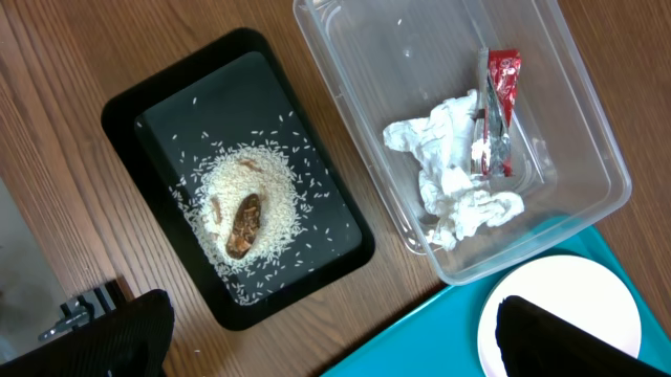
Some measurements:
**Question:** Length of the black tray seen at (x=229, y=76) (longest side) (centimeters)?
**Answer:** close to 28.2 centimeters

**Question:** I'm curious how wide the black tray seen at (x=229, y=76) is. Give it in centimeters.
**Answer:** My estimate is 19.2 centimeters.

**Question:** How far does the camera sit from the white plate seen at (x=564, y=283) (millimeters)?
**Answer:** The white plate seen at (x=564, y=283) sits about 393 millimeters away.

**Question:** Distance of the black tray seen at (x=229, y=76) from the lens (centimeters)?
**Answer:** About 36.8 centimeters from the camera.

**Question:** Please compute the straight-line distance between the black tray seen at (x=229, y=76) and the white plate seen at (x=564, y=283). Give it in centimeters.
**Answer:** Roughly 44.8 centimeters.

